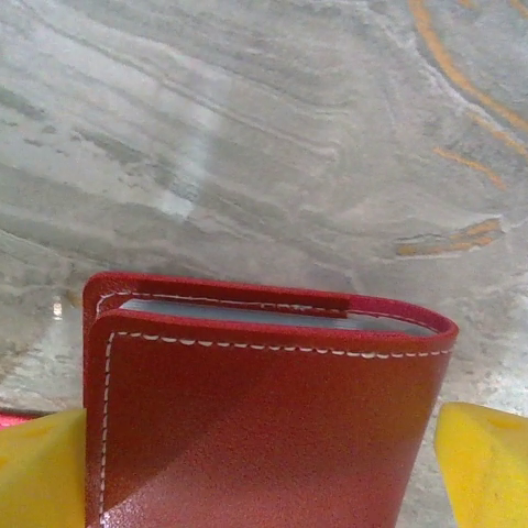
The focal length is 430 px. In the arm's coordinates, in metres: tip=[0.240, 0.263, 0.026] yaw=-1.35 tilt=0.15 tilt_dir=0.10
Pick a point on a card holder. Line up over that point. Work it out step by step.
Card holder: pixel (226, 422)
Where the gripper would land: (270, 427)
Error right in the picture ≈ -0.008 m
Error up in the picture ≈ 0.010 m
Picture right, in the arm's axes = (cos(yaw), sin(yaw)) = (cos(-1.35), sin(-1.35)) = (0.219, -0.976)
Picture up, in the arm's axes = (-sin(yaw), cos(yaw)) = (0.976, 0.219)
Move = error right · picture right + error up · picture up = -0.008 · (0.219, -0.976) + 0.010 · (0.976, 0.219) = (0.008, 0.010) m
Target = tip + move = (0.240, 0.263) + (0.008, 0.010) = (0.248, 0.273) m
Distance to move = √(0.008² + 0.010²) = 0.013 m
Lined up to begin with (within 0.02 m)? 0.013 < 0.02, so yes
